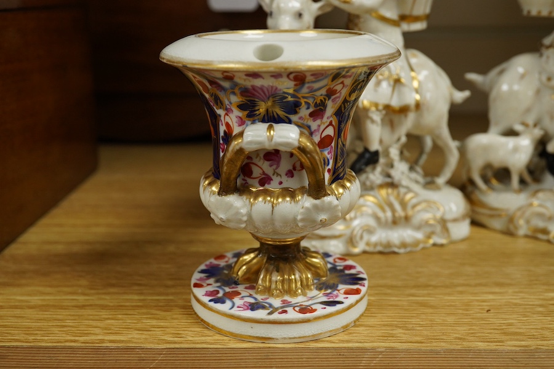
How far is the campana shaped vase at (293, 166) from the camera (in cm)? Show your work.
Endpoints: (279, 31), (279, 341)
Physical size: about 12.1 cm
Size in the image = 341 - 31 = 310 px
Focal length: about 820 px
Depth = focal length * physical size / size in the image = 820 * 12.1 / 310 = 32.0 cm
